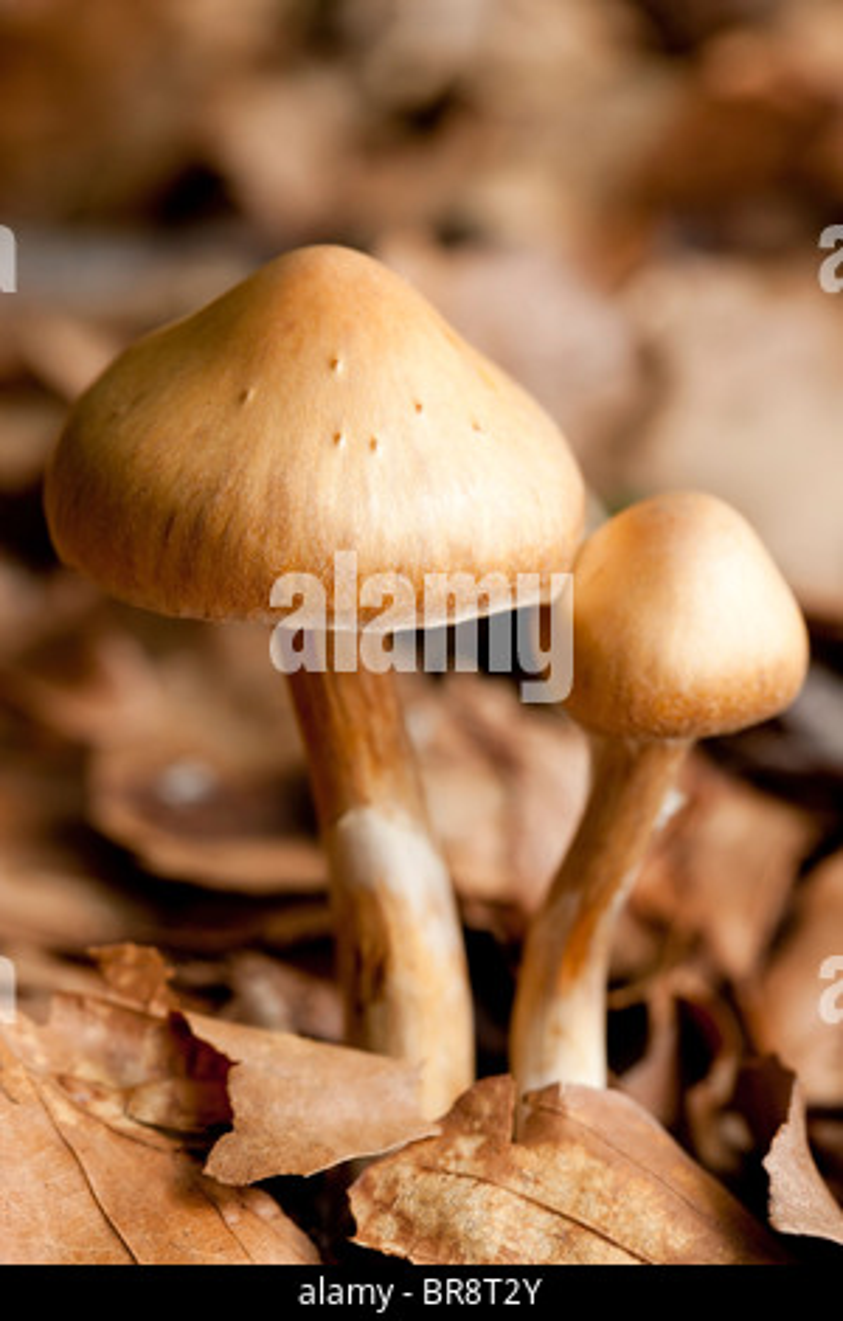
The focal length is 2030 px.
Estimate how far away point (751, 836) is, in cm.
21.8
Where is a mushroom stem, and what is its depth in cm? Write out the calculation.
Location: (386, 881)
Edge pixels: (330, 667), (442, 1111)
Apparent size = √((442 − 330)² + (1111 − 667)²) = 458 px
Actual size ≈ 4.1 cm
Distance = focal length × actual size ÷ apparent size = 2030 × 4.1 ÷ 458 = 18.2 cm
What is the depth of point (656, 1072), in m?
0.190
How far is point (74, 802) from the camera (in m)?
0.224
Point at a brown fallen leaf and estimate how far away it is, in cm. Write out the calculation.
Location: (554, 1190)
Edge pixels: (363, 1179), (774, 1240)
Apparent size = √((774 − 363)² + (1240 − 1179)²) = 416 px
Actual size ≈ 3.3 cm
Distance = focal length × actual size ÷ apparent size = 2030 × 3.3 ÷ 416 = 16.1 cm
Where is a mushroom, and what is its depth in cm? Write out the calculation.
Location: (299, 498)
Edge pixels: (265, 271), (451, 1097)
Apparent size = √((451 − 265)² + (1097 − 271)²) = 847 px
Actual size ≈ 6.6 cm
Distance = focal length × actual size ÷ apparent size = 2030 × 6.6 ÷ 847 = 15.8 cm
